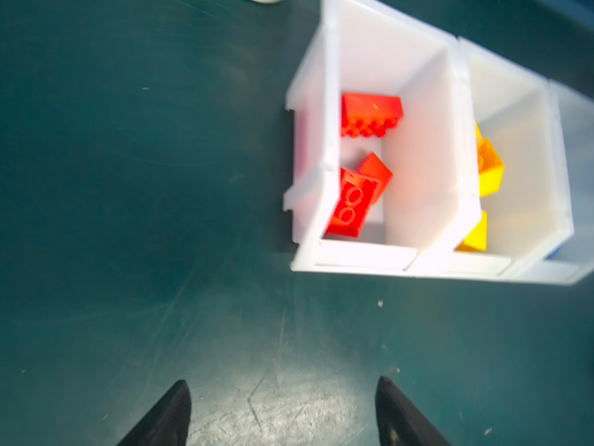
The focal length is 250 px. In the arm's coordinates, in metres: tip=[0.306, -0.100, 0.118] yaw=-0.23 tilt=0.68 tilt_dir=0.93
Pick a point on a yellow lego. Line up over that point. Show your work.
Yellow lego: at (473, 243)
Going straight down, the gripper lands at: (236, 334)
Gap right in the picture ≈ 0.224 m
Gap up in the picture ≈ 0.071 m
Picture right, in the arm's axes = (cos(yaw), sin(yaw)) = (cos(-0.23), sin(-0.23)) = (0.974, -0.228)
Picture up, in the arm's axes = (-sin(yaw), cos(yaw)) = (0.228, 0.974)
Move = gap right × picture right + gap up × picture up = 0.224 × (0.974, -0.228) + 0.071 × (0.228, 0.974) = (0.234, 0.018) m
New position = tip + move = (0.306, -0.100) + (0.234, 0.018) = (0.540, -0.082) m
Length of the move = √(0.234² + 0.018²) = 0.235 m
Already lined up (within 0.02 m)? 0.235 ≥ 0.02, so no
